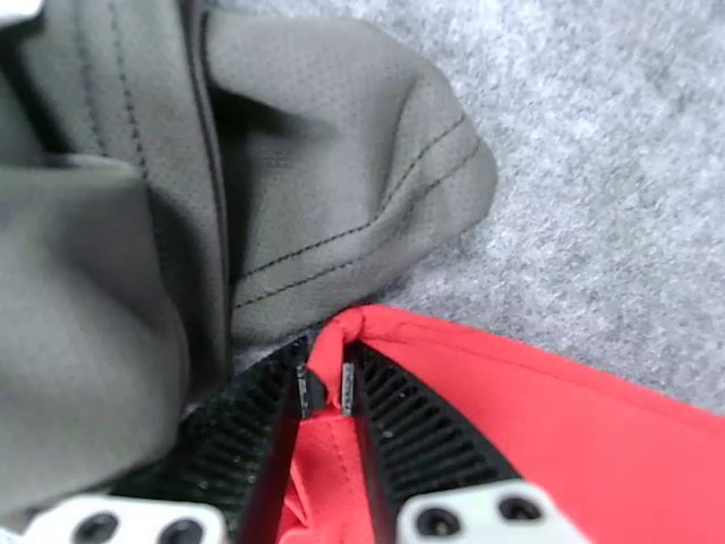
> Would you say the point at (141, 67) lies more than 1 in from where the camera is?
Yes.
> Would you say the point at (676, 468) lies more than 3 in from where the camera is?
Yes.
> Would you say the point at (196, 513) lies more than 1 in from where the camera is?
Yes.
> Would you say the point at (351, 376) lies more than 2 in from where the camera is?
Yes.
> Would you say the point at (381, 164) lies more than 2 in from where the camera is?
Yes.
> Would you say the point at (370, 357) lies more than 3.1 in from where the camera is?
Yes.
